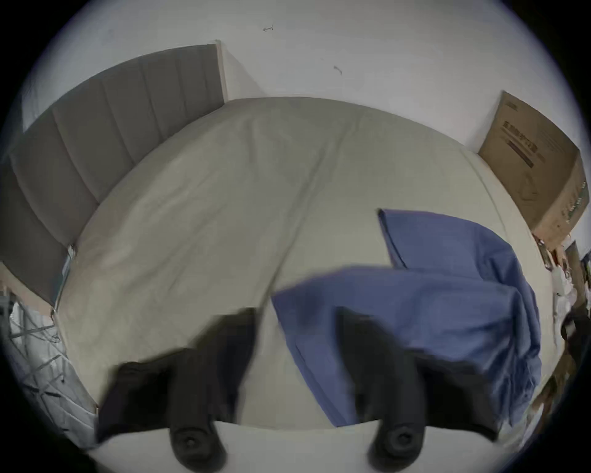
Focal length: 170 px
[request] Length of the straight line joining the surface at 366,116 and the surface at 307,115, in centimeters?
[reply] 24.1
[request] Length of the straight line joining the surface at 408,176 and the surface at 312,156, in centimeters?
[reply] 19.6
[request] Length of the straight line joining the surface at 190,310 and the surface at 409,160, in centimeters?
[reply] 49.4
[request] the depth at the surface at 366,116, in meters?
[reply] 0.518
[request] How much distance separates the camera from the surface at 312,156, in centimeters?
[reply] 31.1
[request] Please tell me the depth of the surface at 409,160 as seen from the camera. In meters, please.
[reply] 0.333
